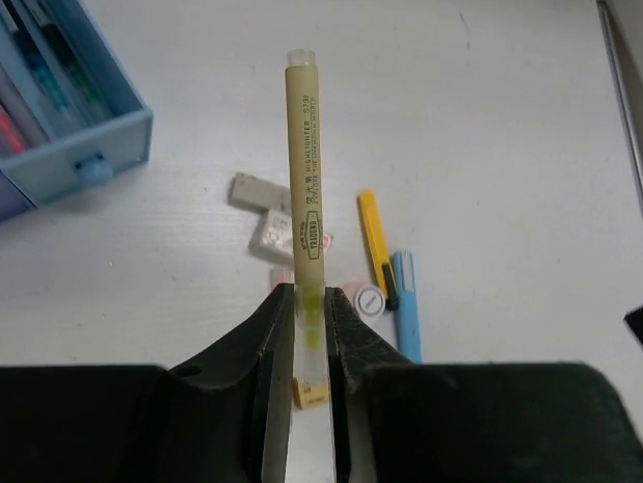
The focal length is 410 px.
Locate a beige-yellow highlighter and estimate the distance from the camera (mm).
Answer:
[304, 182], 134 mm

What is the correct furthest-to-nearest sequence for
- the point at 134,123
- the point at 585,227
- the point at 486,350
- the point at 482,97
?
the point at 585,227
the point at 482,97
the point at 486,350
the point at 134,123

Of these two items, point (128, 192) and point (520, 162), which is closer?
point (128, 192)

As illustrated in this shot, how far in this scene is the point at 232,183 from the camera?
0.302 meters

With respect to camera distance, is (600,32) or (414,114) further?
(600,32)

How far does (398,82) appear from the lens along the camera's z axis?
0.385m

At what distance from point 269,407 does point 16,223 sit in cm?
24.1

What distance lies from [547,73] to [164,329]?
50.8 centimetres

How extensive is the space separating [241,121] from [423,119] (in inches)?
7.00

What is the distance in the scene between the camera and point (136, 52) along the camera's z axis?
11.42 inches

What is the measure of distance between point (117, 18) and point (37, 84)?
7.6cm

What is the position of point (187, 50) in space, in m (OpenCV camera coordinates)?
(-0.100, -0.143, 0.306)

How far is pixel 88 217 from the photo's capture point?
259 millimetres

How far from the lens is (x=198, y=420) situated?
48 millimetres

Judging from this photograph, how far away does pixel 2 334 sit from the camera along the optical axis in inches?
9.09

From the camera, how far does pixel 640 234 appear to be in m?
0.509

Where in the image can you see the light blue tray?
[85, 131]

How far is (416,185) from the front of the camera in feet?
1.222

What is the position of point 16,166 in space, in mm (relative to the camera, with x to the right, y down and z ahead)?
(-139, -34, 186)
